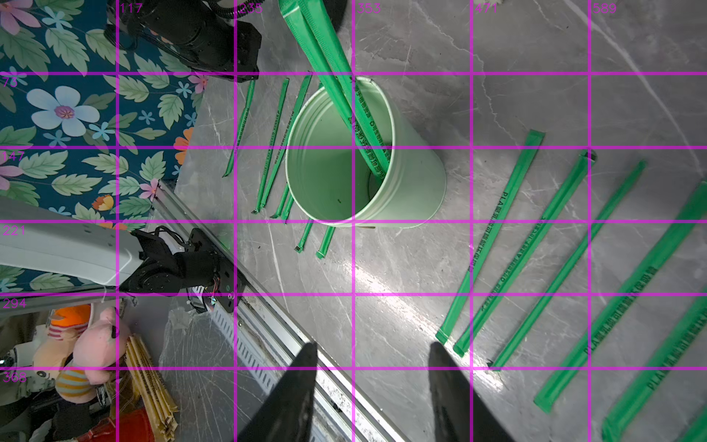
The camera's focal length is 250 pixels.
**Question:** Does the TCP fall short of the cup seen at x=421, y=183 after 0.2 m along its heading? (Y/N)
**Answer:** N.

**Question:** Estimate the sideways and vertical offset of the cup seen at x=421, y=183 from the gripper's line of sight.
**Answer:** Right by 0.048 m, up by 0.013 m.

